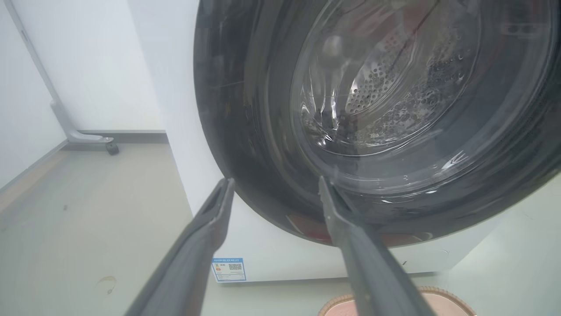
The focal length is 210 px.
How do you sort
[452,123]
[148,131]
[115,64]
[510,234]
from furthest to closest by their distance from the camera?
[148,131] → [115,64] → [510,234] → [452,123]

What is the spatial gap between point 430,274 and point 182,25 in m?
0.743

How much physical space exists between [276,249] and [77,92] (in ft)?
3.625

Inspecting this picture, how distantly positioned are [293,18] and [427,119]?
22.6 centimetres

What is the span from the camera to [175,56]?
20.7 cm

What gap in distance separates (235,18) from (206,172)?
191 mm

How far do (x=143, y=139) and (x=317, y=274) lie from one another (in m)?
1.048

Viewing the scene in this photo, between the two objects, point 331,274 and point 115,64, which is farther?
point 115,64

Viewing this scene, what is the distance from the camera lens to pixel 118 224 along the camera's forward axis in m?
0.678

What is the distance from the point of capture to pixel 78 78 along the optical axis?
2.780 ft

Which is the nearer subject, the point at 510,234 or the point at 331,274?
the point at 331,274

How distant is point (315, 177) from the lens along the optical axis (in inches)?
12.02

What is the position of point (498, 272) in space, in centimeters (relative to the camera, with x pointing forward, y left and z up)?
(56.0, -60.6, -29.3)

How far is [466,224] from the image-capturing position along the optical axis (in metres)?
0.313

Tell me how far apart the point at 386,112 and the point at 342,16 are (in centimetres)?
13.8

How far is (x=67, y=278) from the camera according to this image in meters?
0.532

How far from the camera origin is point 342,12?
201 millimetres

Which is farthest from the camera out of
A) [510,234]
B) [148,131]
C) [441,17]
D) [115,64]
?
[148,131]

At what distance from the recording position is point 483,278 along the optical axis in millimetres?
546

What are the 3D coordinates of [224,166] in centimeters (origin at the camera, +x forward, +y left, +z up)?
(26.0, 6.9, 0.2)

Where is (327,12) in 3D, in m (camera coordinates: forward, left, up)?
(0.193, -0.043, 0.144)

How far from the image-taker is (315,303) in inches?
19.78

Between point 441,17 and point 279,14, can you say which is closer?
point 279,14
